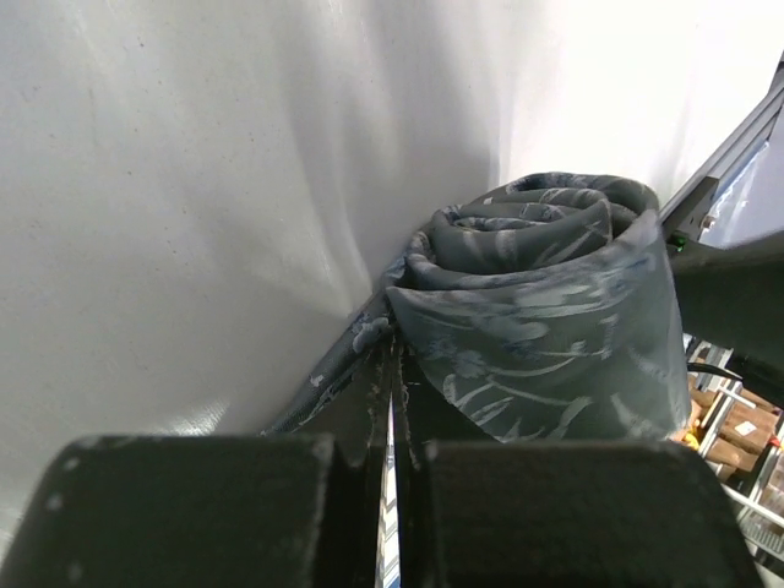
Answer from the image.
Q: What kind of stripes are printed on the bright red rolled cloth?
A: It's dark grey-green with a floral pattern, not red or striped.
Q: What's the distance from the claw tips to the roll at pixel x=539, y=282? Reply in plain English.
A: Something like 5.9 centimetres.
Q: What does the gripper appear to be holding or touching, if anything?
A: A rolled-up patterned cloth
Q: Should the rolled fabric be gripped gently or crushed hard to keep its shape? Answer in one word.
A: Gently
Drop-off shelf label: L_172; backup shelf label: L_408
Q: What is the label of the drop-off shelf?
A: L_172
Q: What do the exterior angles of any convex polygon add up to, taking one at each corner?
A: They always add up to 360 degrees.
